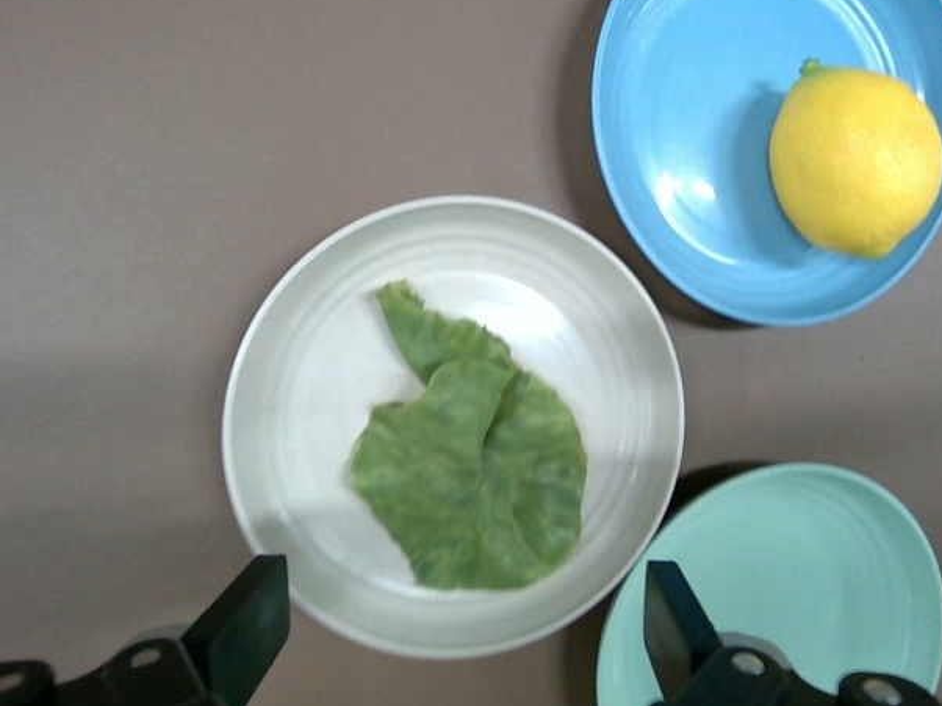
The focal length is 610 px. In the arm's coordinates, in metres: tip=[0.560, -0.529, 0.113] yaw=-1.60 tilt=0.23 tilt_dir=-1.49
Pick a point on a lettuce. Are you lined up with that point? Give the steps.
Lettuce: at (478, 478)
Spot straight below the gripper: (429, 488)
Error right in the image ~ 0.022 m
Error up in the image ~ 0.003 m
Image right, in the arm's axes = (cos(yaw), sin(yaw)) = (cos(-1.60), sin(-1.60)) = (-0.029, -1.000)
Image up, in the arm's axes = (-sin(yaw), cos(yaw)) = (1.000, -0.029)
Move = error right * image right + error up * image up = 0.022 * (-0.029, -1.000) + 0.003 * (1.000, -0.029) = (0.002, -0.022) m
New position = tip + move = (0.560, -0.529) + (0.002, -0.022) = (0.562, -0.551) m
Length of the move = sqrt(0.002**2 + (-0.022)**2) = 0.022 m
Lined up (within 0.02 m)? 0.022 >= 0.02, so no
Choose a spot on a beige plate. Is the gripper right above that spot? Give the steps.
Beige plate: at (299, 370)
Spot straight below the gripper: (429, 488)
Error right in the image ~ -0.052 m
Error up in the image ~ 0.054 m
Image right, in the arm's axes = (cos(yaw), sin(yaw)) = (cos(-1.60), sin(-1.60)) = (-0.029, -1.000)
Image up, in the arm's axes = (-sin(yaw), cos(yaw)) = (1.000, -0.029)
Move = error right * image right + error up * image up = -0.052 * (-0.029, -1.000) + 0.054 * (1.000, -0.029) = (0.056, 0.050) m
New position = tip + move = (0.560, -0.529) + (0.056, 0.050) = (0.616, -0.479) m
Length of the move = sqrt(0.056**2 + 0.050**2) = 0.075 m
Lined up (within 0.02 m)? 0.075 >= 0.02, so no
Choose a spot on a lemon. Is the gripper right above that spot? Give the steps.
Lemon: at (856, 158)
Spot straight below the gripper: (429, 488)
Error right in the image ~ 0.177 m
Error up in the image ~ 0.137 m
Image right, in the arm's axes = (cos(yaw), sin(yaw)) = (cos(-1.60), sin(-1.60)) = (-0.029, -1.000)
Image up, in the arm's axes = (-sin(yaw), cos(yaw)) = (1.000, -0.029)
Move = error right * image right + error up * image up = 0.177 * (-0.029, -1.000) + 0.137 * (1.000, -0.029) = (0.132, -0.181) m
New position = tip + move = (0.560, -0.529) + (0.132, -0.181) = (0.692, -0.710) m
Length of the move = sqrt(0.132**2 + (-0.181)**2) = 0.224 m
Lined up (within 0.02 m)? 0.224 >= 0.02, so no
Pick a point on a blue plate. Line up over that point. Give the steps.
Blue plate: at (687, 135)
Spot straight below the gripper: (429, 488)
Error right in the image ~ 0.127 m
Error up in the image ~ 0.159 m
Image right, in the arm's axes = (cos(yaw), sin(yaw)) = (cos(-1.60), sin(-1.60)) = (-0.029, -1.000)
Image up, in the arm's axes = (-sin(yaw), cos(yaw)) = (1.000, -0.029)
Move = error right * image right + error up * image up = 0.127 * (-0.029, -1.000) + 0.159 * (1.000, -0.029) = (0.155, -0.132) m
New position = tip + move = (0.560, -0.529) + (0.155, -0.132) = (0.715, -0.661) m
Length of the move = sqrt(0.155**2 + (-0.132)**2) = 0.204 m
Lined up to begin with (within 0.02 m)? 0.204 >= 0.02, so no
